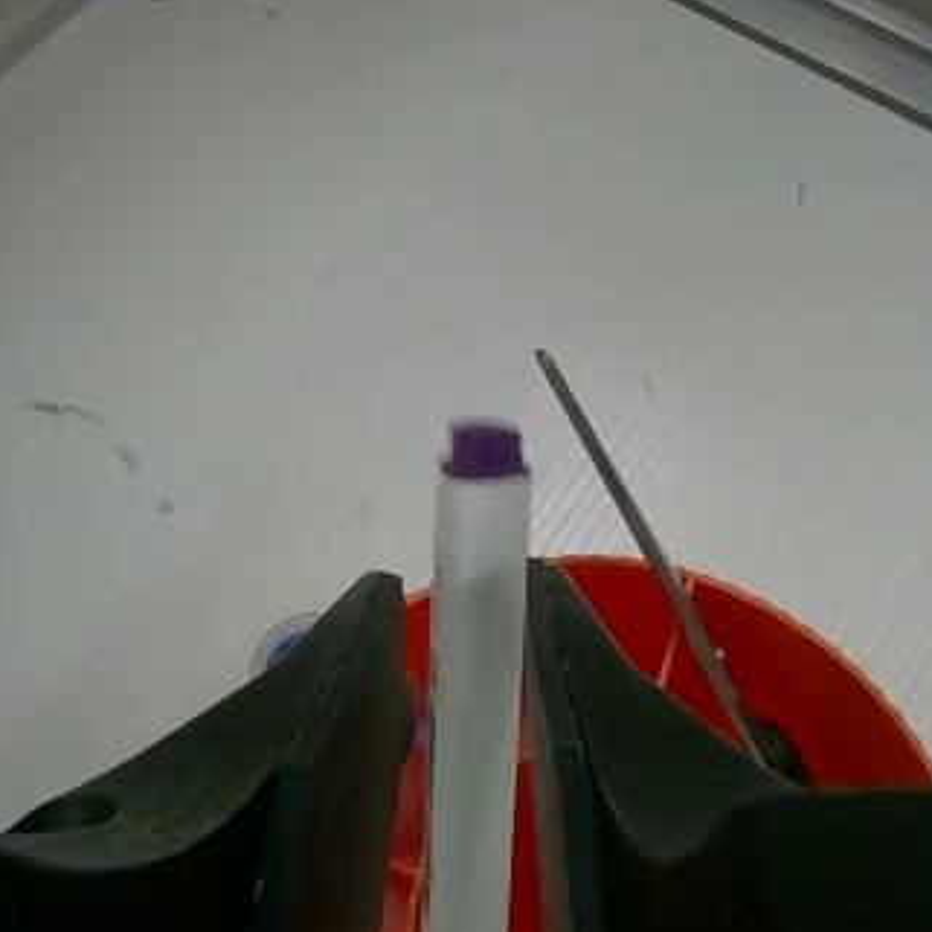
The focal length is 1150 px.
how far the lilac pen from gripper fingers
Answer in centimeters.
2.8 cm
